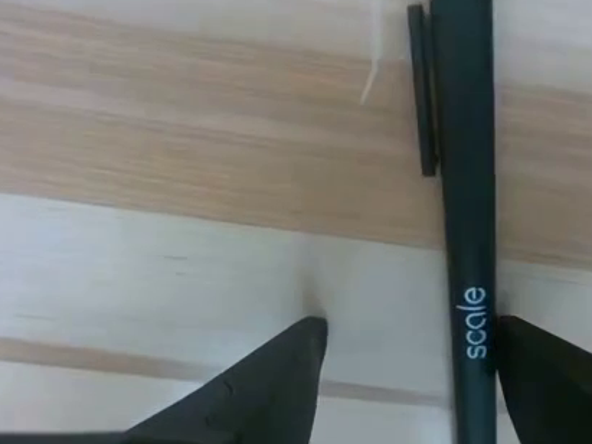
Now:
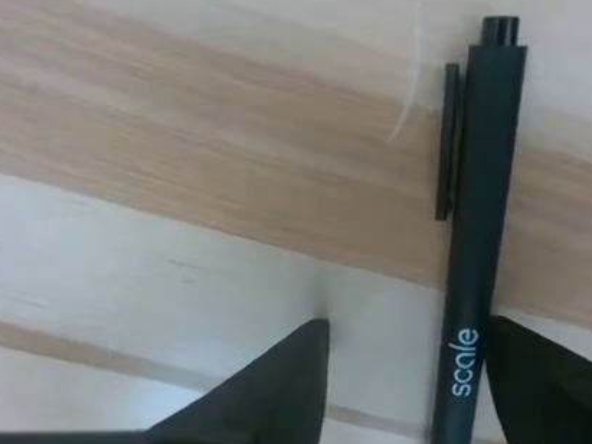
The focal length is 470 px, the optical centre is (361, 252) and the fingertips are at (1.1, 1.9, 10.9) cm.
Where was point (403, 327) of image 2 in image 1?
[408, 296]
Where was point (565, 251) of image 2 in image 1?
[570, 192]
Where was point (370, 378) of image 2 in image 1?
[381, 353]
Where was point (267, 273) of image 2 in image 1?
[257, 257]
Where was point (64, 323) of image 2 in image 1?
[72, 333]
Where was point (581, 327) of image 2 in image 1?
out of view
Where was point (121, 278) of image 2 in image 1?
[118, 281]
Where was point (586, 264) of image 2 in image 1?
out of view
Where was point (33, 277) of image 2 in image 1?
[37, 290]
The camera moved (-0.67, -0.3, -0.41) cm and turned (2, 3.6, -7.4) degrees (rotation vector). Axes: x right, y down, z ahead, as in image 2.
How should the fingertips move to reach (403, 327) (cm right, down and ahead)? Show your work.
Same point in image 1: (408, 296)
Lens distortion: small
With the camera's turn undone = (408, 296) rotated by (-2, -3.6, 7.4) degrees = (371, 316)
Parallax in x = 371 - 403 = -32 px
Pixels from centre = 371 - 361 = 10 px
Depth = (focal length × move right - pixels from centre × move ahead) / parallax = (470 × (-0.67) - 10 × (-0.41)) / (-32) = (-314.9 - (-4.1)) / (-32) = -310.8 / (-32) = 9.7 cm
Right of the camera = (x - centre x) × depth / focal length = (403 - 361) × 9.7 / 470 = 0.9 cm
Down from the camera = (y - centre y) × depth / focal length = (327 - 252) × 9.7 / 470 = 1.5 cm
From the fingertips = (right, down, depth) - fingertips = (0.9, 1.5, 9.7) - (1.1, 1.9, 10.9) = (-0.2, -0.4, -1.2) cm
Would closing now pinch that exact spot? yes
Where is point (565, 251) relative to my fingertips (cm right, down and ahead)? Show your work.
Same point in image 1: (570, 192)
Lens distortion: small
With the camera's turn undone = (570, 192) rotated by (-2, -3.6, 7.4) degrees = (540, 235)
Parallax in x = 540 - 565 = -25 px
Pixels from centre = 540 - 361 = 179 px
Depth = (focal length × move right - pixels from centre × move ahead) / parallax = (470 × (-0.67) - 179 × (-0.41)) / (-25) = (-314.9 - (-73.39)) / (-25) = -241.51 / (-25) = 9.7 cm
Right of the camera = (x - centre x) × depth / focal length = (565 - 361) × 9.7 / 470 = 4.2 cm
Down from the camera = (y - centre y) × depth / focal length = (251 - 252) × 9.7 / 470 = 0.0 cm
From the fingertips = (right, down, depth) - fingertips = (4.2, 0.0, 9.7) - (1.1, 1.9, 10.9) = (3.1, -1.9, -1.2) cm
Would closing now pinch that exact spot? no
